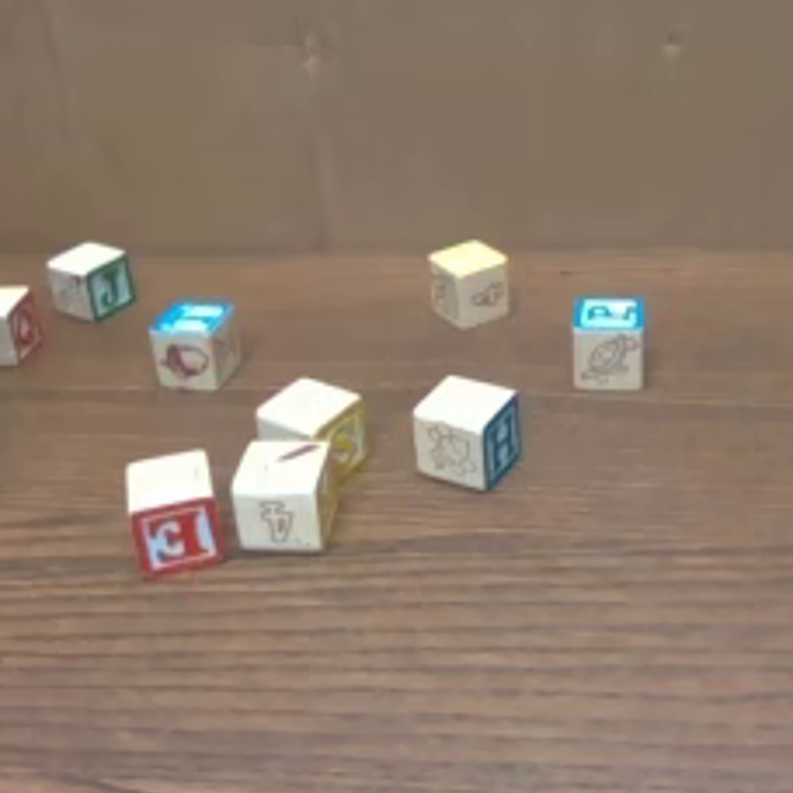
In reality, the white cube at [471, 408] is 4 centimeters wide.
The span of the red-edged cube at [168, 485] from edge to edge is 3 centimeters.
Looking through the camera, the pale wooden cube at [318, 408] is about 43 centimeters away.
Looking through the camera, the white cube at [471, 408] is about 43 centimeters away.
The distance separating the white cube at [471, 408] and the red-edged cube at [168, 485] is roughly 12 centimeters.
